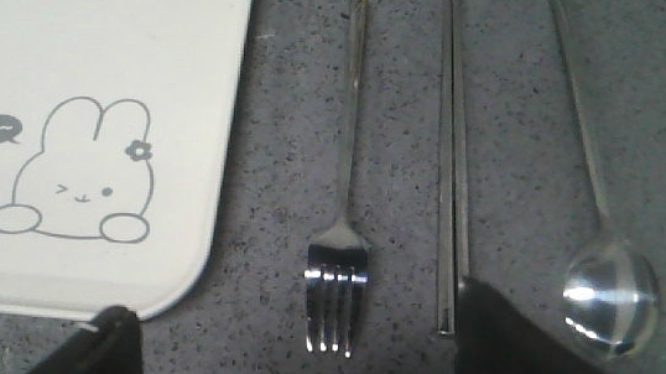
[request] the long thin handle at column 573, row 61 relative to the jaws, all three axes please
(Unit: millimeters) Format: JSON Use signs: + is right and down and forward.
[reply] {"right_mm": 133, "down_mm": -19, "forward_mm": 202}
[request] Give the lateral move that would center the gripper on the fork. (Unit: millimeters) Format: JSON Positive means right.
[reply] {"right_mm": 15}
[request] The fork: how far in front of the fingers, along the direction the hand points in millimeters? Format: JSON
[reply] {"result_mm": 120}
